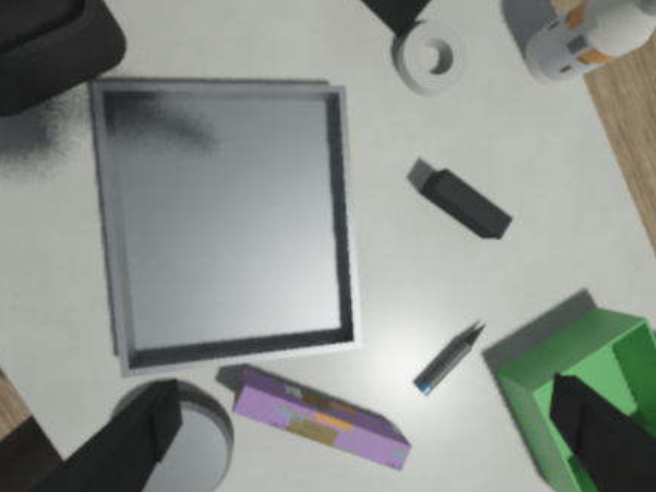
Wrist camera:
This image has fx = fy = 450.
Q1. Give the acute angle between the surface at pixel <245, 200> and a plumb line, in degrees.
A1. around 90°

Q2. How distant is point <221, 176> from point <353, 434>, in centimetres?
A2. around 23.7 cm

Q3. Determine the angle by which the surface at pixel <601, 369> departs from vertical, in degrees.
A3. around 90°

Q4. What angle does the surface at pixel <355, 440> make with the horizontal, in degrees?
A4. around 0°

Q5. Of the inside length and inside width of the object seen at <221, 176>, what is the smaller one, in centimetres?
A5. around 17.4 cm

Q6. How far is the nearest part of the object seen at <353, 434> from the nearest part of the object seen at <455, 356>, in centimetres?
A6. around 3.7 cm

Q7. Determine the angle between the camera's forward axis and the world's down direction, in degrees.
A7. around 9°

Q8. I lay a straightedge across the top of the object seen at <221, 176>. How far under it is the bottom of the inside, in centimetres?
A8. around 2.5 cm

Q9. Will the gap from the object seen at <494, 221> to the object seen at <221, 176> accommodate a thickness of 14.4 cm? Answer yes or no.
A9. no

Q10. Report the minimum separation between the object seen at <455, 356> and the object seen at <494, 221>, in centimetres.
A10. around 8.0 cm

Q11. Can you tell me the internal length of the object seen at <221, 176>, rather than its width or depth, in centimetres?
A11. around 20.5 cm

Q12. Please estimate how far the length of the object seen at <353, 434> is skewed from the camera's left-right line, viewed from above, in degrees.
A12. around 25°

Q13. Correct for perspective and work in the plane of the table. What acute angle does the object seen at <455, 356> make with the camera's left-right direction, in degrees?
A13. around 43°

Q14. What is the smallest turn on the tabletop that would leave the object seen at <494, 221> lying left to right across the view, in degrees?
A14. around 33°

